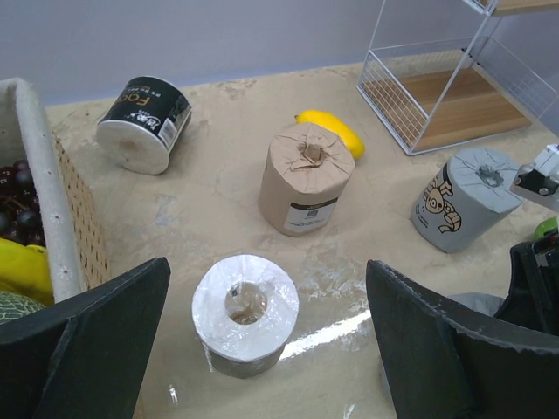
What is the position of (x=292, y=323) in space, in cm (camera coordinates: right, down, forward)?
(0.6, 10.1, 30.8)

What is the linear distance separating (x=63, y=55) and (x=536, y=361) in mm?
668

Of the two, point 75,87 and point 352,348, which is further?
point 75,87

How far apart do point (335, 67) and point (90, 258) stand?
0.601 metres

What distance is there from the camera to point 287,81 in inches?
26.53

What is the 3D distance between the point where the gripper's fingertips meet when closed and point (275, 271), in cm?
19.0

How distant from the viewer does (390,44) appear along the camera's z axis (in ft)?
2.453

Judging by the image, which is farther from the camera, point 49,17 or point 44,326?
point 49,17

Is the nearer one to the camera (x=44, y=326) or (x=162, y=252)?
(x=44, y=326)

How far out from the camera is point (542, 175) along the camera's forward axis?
25.1 cm

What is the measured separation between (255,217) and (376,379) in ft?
0.840

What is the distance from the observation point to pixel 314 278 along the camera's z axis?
0.446 meters

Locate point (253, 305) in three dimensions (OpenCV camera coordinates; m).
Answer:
(-0.029, 0.085, 0.312)

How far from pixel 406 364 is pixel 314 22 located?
0.668 metres

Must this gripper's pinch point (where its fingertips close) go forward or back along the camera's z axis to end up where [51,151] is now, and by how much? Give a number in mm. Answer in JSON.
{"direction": "forward", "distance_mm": 154}

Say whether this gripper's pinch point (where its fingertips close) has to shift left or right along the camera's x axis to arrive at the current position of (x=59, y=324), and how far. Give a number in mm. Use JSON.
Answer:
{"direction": "left", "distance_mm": 43}

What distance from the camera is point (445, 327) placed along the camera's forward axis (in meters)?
0.080

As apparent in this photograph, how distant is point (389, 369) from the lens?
0.118 m

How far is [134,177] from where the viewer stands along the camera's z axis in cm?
50.3

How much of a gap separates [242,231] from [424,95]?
47.5cm

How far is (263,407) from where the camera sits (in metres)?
0.358

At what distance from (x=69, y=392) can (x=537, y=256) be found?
0.287 metres

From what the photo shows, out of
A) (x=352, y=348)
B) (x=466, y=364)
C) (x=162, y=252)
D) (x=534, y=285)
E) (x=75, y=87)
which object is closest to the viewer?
(x=466, y=364)

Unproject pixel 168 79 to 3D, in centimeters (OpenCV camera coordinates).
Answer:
(-21.4, -24.3, 62.0)

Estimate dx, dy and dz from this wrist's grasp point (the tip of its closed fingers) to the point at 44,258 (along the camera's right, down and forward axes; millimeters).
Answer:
(-176, 11, 110)

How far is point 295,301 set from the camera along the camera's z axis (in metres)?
0.320

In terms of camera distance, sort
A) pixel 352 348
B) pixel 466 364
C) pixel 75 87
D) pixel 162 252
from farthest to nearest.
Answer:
pixel 75 87
pixel 162 252
pixel 352 348
pixel 466 364
